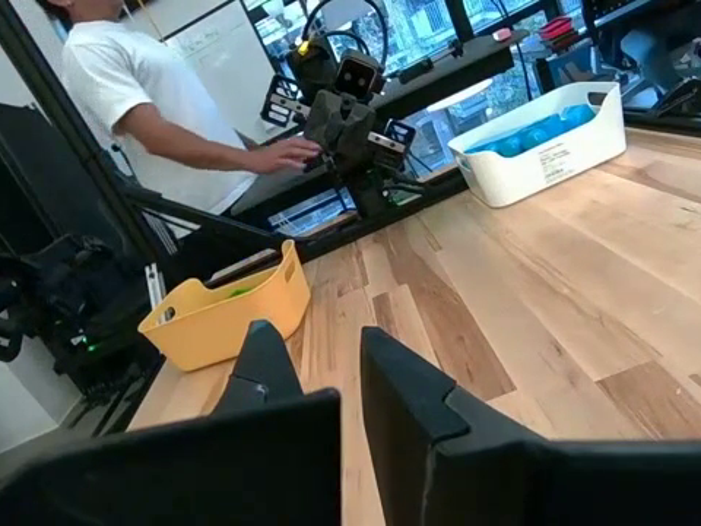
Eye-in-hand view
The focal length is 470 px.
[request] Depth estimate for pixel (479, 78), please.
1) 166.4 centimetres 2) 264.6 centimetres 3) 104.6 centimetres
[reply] 3
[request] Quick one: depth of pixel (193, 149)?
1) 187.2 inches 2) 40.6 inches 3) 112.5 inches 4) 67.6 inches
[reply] 2
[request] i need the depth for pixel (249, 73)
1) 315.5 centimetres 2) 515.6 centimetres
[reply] 1
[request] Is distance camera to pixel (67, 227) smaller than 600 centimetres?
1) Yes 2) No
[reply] 1
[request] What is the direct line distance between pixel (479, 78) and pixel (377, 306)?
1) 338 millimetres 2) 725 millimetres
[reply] 2
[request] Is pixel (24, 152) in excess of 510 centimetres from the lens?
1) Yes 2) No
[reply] 2
